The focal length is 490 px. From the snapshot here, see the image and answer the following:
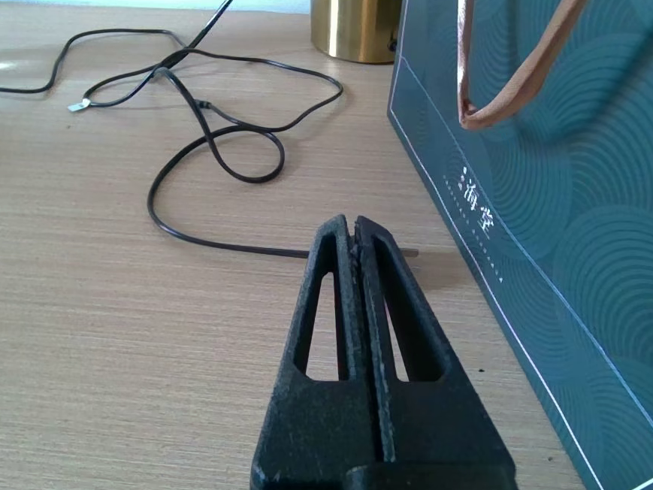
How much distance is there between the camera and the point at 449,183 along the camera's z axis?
1.016 ft

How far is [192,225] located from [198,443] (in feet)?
0.483

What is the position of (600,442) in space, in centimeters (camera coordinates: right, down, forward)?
(11.6, 8.4, 20.6)

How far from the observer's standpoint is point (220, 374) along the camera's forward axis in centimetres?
24.8

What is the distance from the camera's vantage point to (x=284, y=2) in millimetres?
552

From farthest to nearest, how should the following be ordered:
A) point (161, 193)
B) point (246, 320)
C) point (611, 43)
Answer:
point (161, 193) → point (246, 320) → point (611, 43)

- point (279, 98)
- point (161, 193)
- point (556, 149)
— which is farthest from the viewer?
point (279, 98)

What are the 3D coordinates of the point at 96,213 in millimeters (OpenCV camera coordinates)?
(-158, -22, 327)

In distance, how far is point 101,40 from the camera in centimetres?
49.9

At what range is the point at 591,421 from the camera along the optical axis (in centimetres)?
21.0

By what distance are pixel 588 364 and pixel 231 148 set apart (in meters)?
0.284

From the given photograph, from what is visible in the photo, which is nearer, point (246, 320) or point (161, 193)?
point (246, 320)

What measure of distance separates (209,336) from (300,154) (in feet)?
0.563

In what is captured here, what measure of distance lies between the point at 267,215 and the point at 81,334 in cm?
13.6

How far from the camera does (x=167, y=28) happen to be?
520 mm

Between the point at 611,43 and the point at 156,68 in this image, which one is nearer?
the point at 611,43

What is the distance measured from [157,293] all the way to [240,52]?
0.987 ft

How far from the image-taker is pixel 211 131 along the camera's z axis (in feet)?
1.293

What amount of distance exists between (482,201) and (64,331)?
245 millimetres

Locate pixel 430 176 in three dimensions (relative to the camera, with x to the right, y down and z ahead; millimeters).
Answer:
(72, -47, 337)

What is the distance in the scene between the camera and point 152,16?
21.23 inches

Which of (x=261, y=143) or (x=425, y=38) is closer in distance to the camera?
(x=425, y=38)

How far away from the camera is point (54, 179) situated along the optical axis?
34.9cm
